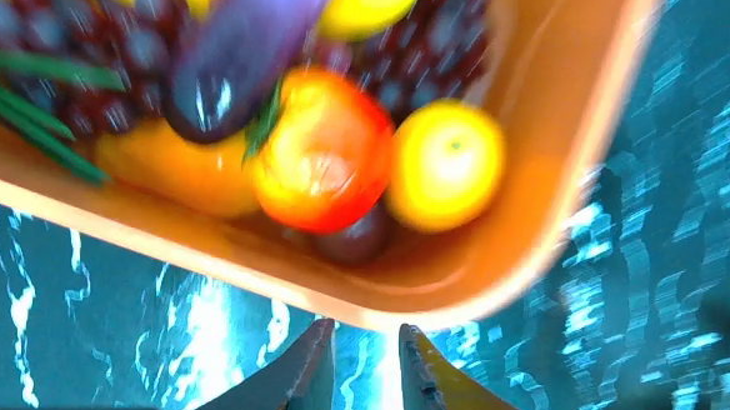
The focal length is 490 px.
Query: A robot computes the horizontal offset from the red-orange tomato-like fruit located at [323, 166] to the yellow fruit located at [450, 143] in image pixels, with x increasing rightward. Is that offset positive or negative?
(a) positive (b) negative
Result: a
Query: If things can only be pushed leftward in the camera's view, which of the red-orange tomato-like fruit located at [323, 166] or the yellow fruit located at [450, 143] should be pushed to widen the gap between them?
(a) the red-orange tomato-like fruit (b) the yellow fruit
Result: a
